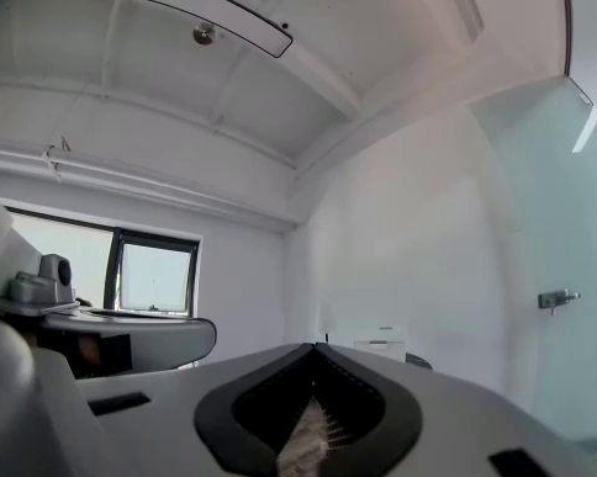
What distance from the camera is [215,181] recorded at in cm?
211.0

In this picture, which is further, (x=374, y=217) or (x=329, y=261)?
(x=329, y=261)

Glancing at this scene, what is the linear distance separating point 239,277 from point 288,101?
7.177 feet

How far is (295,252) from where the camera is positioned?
227.4 centimetres

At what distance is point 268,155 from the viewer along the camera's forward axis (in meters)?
2.665

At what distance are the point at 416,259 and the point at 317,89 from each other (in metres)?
1.925

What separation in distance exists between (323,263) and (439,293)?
1.101 m

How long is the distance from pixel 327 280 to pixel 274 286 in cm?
81.4

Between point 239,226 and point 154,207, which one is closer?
point 154,207

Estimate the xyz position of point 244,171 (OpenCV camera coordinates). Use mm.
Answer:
(-706, -872, 2377)

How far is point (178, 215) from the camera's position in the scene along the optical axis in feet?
6.097

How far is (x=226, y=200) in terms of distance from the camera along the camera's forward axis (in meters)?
1.731

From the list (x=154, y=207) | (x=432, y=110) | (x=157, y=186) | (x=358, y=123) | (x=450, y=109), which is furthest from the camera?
(x=358, y=123)

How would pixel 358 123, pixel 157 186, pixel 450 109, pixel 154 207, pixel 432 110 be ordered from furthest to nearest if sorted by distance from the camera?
1. pixel 358 123
2. pixel 154 207
3. pixel 157 186
4. pixel 432 110
5. pixel 450 109

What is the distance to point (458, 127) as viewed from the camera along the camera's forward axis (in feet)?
3.146

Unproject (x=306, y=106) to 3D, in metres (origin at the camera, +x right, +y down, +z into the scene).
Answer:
(0.068, -1.664, 2.112)

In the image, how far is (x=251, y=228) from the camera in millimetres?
2306

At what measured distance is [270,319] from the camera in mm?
2126

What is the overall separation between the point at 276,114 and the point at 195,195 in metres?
1.489

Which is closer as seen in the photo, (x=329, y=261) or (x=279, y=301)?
(x=329, y=261)

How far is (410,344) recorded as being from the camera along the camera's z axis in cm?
99.9

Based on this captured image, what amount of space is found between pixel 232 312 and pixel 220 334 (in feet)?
0.882

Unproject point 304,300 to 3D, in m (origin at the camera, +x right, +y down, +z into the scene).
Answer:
(0.054, 0.678, 1.978)
